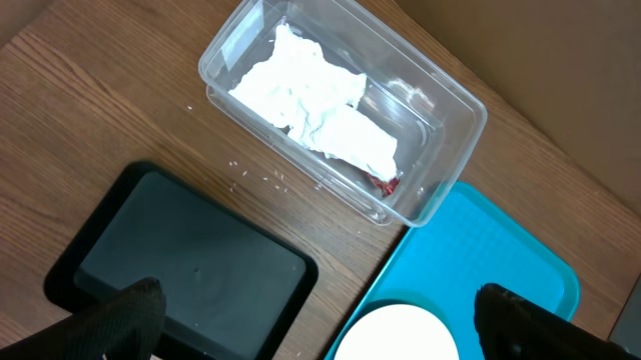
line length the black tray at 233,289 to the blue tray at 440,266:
302 millimeters
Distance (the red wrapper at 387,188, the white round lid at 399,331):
209 millimeters
